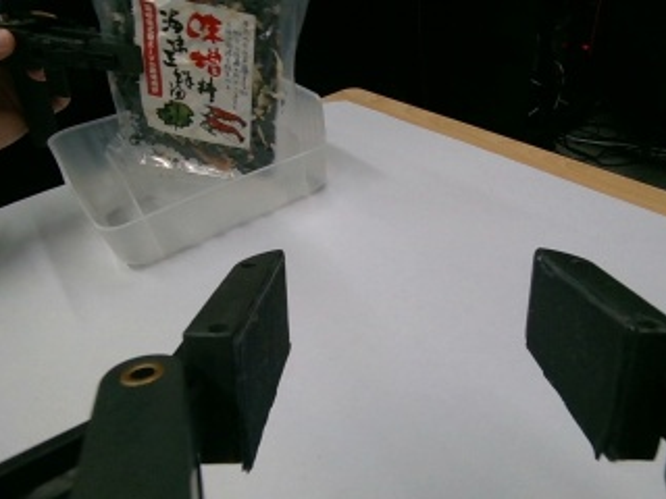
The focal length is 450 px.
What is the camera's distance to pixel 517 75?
4.975 feet

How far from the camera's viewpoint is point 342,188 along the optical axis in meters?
0.476

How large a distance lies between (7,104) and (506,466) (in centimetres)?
49.8

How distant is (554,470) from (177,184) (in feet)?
1.450

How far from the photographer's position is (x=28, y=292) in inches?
16.11

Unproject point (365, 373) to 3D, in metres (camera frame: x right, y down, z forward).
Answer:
(0.022, 0.080, 0.293)

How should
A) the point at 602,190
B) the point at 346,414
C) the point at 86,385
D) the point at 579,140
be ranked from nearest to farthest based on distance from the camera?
1. the point at 346,414
2. the point at 86,385
3. the point at 602,190
4. the point at 579,140

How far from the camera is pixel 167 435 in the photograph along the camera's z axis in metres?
0.055

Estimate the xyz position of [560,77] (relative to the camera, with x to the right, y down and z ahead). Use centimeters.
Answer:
(90.8, -68.5, 172.6)

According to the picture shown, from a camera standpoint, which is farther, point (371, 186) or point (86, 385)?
point (371, 186)

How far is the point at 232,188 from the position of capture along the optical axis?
0.417 meters

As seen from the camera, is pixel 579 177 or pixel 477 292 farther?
pixel 579 177

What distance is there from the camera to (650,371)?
6.4 cm

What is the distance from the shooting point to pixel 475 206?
0.419 meters

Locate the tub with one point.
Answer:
(173, 204)

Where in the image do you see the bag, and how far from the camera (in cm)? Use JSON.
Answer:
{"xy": [202, 80], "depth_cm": 39.9}

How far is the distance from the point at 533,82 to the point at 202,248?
161.2 centimetres

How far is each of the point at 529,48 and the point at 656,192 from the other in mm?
1252

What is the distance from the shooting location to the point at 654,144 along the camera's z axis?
63.21 inches
